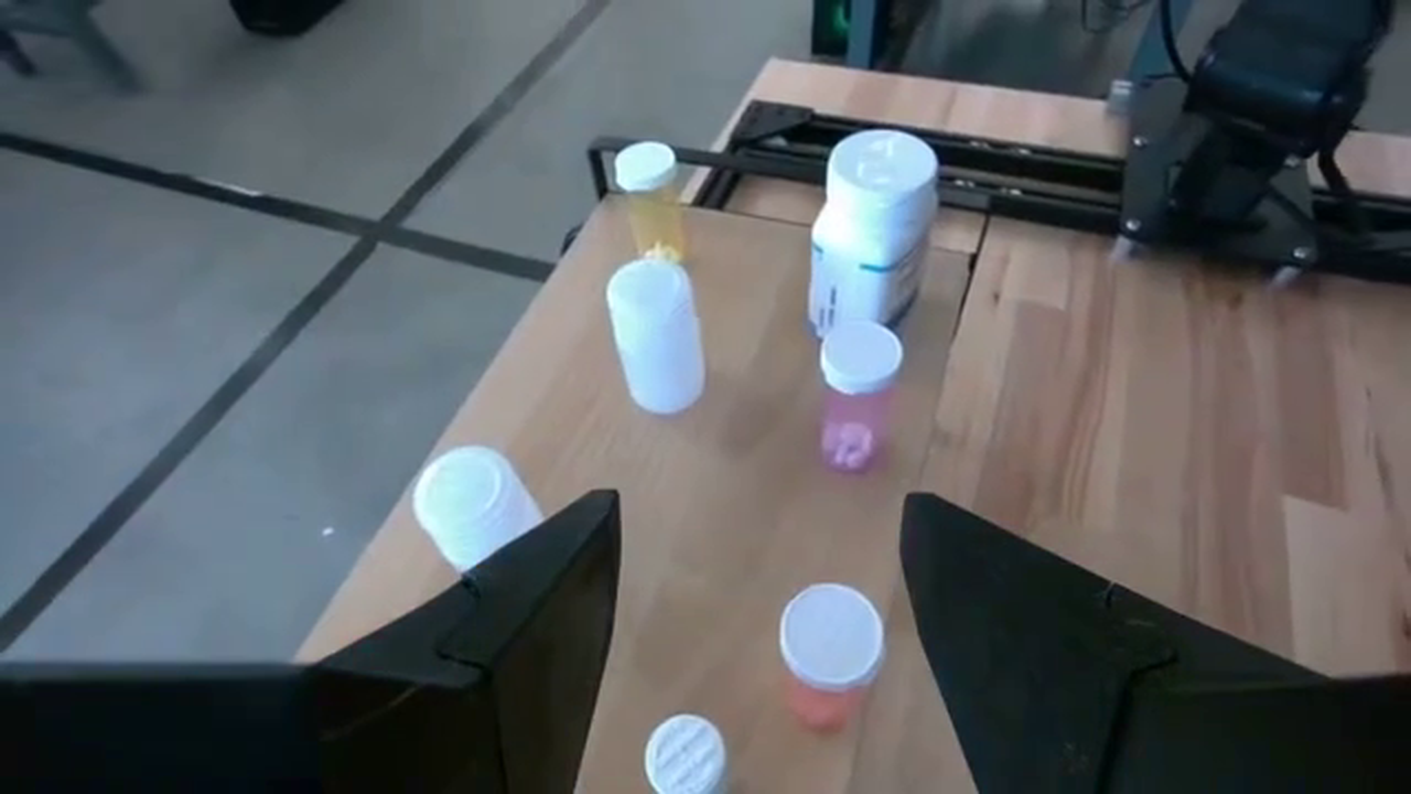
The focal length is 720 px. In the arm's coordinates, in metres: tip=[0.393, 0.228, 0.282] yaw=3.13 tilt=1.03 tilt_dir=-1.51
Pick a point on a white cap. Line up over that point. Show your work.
White cap: at (832, 658)
Where the gripper would land: (793, 751)
Offset right in the picture ≈ 0.011 m
Offset up in the picture ≈ 0.009 m
Picture right, in the arm's axes = (cos(yaw), sin(yaw)) = (cos(3.13), sin(3.13)) = (-1.000, 0.012)
Picture up, in the arm's axes = (-sin(yaw), cos(yaw)) = (-0.012, -1.000)
Move = offset right · picture right + offset up · picture up = 0.011 · (-1.000, 0.012) + 0.009 · (-0.012, -1.000) = (-0.011, -0.009) m
Goal = tip + move = (0.393, 0.228) + (-0.011, -0.009) = (0.382, 0.219) m
Distance to move = √((-0.011)² + (-0.009)²) = 0.014 m
Already lined up (within 0.02 m)? 0.014 < 0.02, so yes
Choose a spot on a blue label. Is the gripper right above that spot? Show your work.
Blue label: at (863, 292)
Where the gripper would land: (793, 751)
Offset right in the picture ≈ 0.038 m
Offset up in the picture ≈ 0.156 m
Picture right, in the arm's axes = (cos(yaw), sin(yaw)) = (cos(3.13), sin(3.13)) = (-1.000, 0.012)
Picture up, in the arm's axes = (-sin(yaw), cos(yaw)) = (-0.012, -1.000)
Move = offset right · picture right + offset up · picture up = 0.038 · (-1.000, 0.012) + 0.156 · (-0.012, -1.000) = (-0.040, -0.156) m
Goal = tip + move = (0.393, 0.228) + (-0.040, -0.156) = (0.353, 0.072) m
Distance to move = √((-0.040)² + (-0.156)²) = 0.161 m
Lined up (within 0.02 m)? 0.161 ≥ 0.02, so no
